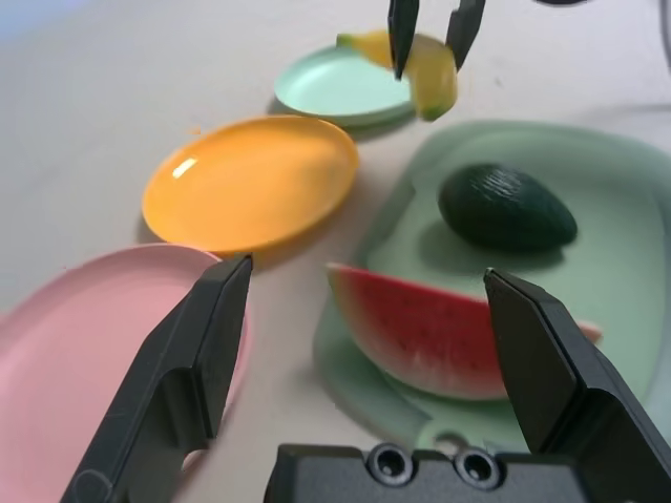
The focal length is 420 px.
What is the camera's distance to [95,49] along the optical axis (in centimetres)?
74.5

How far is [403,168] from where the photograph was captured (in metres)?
0.383

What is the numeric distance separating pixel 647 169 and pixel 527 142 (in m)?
0.094

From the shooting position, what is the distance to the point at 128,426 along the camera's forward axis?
0.219ft

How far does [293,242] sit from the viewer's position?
1.118 ft

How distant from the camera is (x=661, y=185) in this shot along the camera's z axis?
0.314 meters

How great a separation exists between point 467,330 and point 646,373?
0.109 metres

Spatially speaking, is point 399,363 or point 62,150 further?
point 62,150

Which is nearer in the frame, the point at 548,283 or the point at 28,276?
the point at 548,283

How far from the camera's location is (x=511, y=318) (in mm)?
108

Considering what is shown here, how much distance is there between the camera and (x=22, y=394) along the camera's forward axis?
0.268 metres

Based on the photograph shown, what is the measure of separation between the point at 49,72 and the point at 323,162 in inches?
23.56

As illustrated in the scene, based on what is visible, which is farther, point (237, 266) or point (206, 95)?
point (206, 95)

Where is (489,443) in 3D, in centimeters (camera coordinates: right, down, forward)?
(7.7, 9.6, 20.5)

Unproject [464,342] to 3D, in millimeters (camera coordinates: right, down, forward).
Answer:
(62, 44, 201)

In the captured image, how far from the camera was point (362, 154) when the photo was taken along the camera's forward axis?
411mm

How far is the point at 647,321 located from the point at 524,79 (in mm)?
317

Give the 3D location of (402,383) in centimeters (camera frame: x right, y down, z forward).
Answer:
(3.8, 7.4, 23.2)

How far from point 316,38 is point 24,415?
56.9 centimetres

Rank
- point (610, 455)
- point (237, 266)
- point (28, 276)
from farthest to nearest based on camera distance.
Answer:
point (28, 276) → point (237, 266) → point (610, 455)

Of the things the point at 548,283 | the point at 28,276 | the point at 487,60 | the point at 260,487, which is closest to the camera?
the point at 260,487

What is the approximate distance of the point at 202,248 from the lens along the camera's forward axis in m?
0.335

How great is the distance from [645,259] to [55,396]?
1.297ft
